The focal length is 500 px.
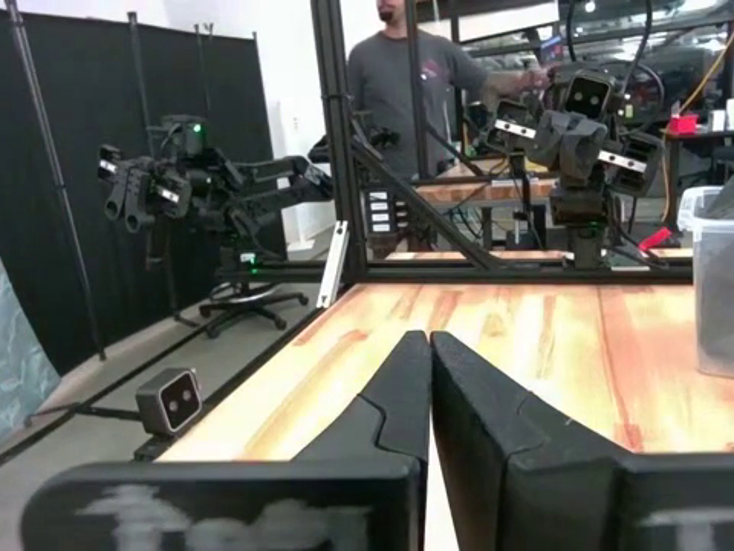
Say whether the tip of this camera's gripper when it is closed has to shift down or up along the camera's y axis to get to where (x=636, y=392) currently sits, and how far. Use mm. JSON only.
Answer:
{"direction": "down", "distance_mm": 87}

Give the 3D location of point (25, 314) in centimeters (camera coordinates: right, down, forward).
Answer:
(-155.6, 17.8, 232.5)

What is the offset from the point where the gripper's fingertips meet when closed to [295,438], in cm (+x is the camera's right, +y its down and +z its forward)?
(-7.7, 12.3, 32.6)

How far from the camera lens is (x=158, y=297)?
3111 millimetres

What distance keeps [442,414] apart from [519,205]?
1.70 m

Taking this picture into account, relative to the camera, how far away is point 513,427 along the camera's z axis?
64 millimetres

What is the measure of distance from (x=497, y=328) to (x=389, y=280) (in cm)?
26.0

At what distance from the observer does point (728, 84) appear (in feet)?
12.73

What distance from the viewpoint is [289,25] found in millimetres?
3665

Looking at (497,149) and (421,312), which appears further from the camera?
(421,312)

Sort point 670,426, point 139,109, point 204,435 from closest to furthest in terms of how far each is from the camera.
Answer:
point 670,426, point 204,435, point 139,109

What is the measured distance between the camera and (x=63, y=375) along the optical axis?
255.3 centimetres

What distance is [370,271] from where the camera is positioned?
33.41 inches

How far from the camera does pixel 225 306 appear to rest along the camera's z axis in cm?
312.4

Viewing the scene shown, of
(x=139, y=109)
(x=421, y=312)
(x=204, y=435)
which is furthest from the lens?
(x=139, y=109)

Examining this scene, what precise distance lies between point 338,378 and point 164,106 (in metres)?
2.96

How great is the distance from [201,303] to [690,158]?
425.5 cm

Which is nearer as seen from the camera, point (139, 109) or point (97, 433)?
point (97, 433)

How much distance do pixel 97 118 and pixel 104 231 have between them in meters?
0.59

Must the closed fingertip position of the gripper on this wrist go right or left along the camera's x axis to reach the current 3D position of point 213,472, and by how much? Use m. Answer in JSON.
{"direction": "left", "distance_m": 0.027}

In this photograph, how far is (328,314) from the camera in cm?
72.2

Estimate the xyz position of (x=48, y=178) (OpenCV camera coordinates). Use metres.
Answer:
(-1.520, -0.464, 2.428)

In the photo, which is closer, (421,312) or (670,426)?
(670,426)

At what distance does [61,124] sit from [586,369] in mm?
2763

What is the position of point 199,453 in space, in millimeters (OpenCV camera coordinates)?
(-141, 151, 428)

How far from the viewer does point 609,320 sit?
58.5 cm

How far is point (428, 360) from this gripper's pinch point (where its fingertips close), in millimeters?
20
